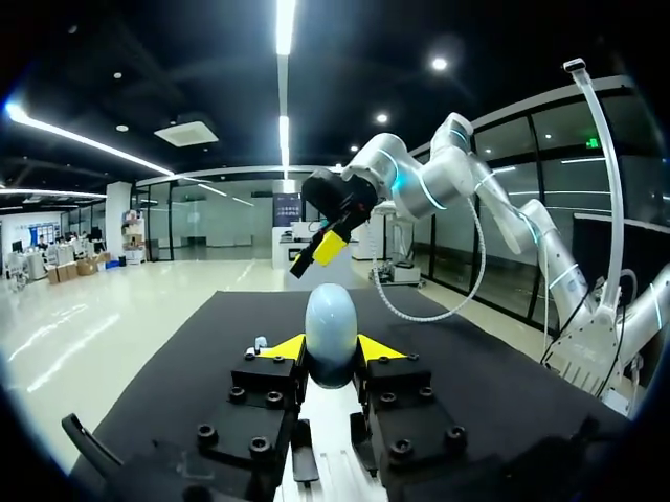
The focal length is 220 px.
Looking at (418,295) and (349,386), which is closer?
(349,386)

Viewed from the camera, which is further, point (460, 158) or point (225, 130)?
point (225, 130)

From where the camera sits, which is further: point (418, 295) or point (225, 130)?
point (225, 130)

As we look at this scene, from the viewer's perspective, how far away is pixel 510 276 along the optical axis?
204.1 cm

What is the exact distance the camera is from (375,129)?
3.42 meters

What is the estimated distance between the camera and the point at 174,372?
24.1cm

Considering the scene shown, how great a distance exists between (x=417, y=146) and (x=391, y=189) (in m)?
4.22

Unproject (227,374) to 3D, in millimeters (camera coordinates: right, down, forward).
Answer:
(-170, 185, 272)

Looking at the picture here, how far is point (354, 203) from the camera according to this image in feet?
0.97

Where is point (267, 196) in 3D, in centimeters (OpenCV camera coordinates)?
(-162.5, -134.9, 478.2)

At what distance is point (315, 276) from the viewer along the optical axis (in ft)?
8.80

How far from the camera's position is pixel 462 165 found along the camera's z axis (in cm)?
35.7

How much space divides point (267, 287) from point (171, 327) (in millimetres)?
1504

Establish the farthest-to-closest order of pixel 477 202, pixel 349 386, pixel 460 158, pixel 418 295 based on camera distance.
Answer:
pixel 477 202
pixel 418 295
pixel 460 158
pixel 349 386

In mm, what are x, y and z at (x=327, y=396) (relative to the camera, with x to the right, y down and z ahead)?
(-14, 186, 246)

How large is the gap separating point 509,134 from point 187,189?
249.22 inches

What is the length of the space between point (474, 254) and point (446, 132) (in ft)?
8.70

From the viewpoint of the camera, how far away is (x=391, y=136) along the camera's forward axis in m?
0.45

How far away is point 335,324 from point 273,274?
146.84 inches

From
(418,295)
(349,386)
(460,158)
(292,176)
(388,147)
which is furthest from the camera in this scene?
(292,176)

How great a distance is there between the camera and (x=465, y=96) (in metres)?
2.04

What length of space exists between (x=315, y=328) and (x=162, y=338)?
2.05 meters

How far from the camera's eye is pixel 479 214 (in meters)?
2.51
